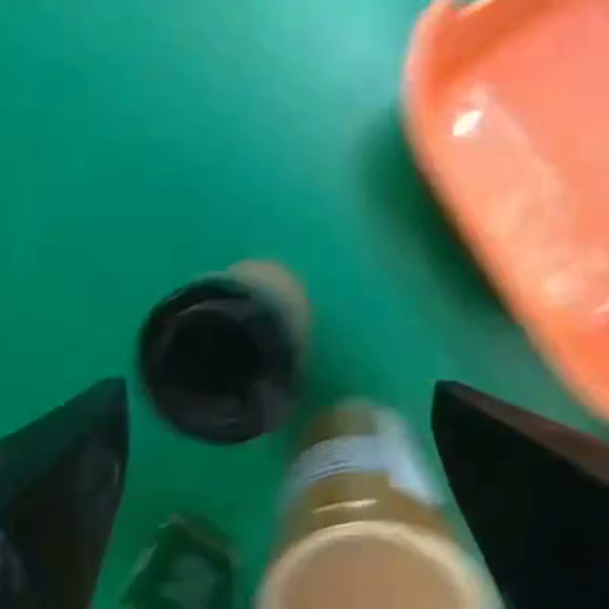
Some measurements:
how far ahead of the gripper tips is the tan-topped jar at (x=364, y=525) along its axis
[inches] About 0.5 in, forward only.
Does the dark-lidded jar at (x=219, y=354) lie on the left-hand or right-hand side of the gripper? The answer is left.
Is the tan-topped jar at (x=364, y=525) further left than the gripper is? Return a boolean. false
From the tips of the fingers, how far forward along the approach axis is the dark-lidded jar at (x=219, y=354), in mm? Around 29 mm to go.
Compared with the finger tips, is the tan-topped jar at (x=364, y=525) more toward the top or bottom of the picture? The tan-topped jar at (x=364, y=525) is closer to the bottom edge than the finger tips.
